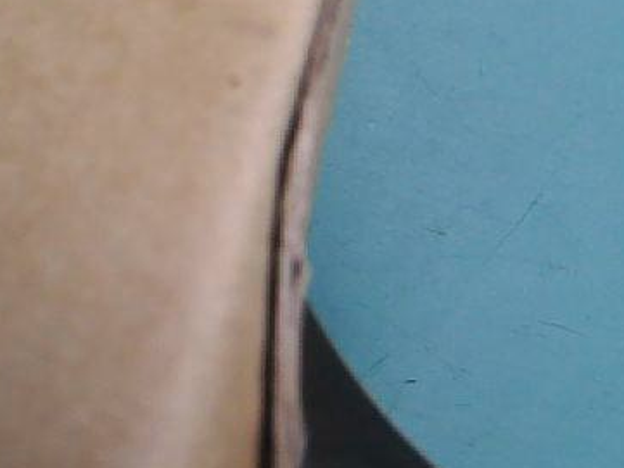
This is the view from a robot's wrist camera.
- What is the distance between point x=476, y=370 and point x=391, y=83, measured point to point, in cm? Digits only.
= 11.0
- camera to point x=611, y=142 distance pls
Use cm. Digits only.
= 33.3
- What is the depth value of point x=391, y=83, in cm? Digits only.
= 32.8
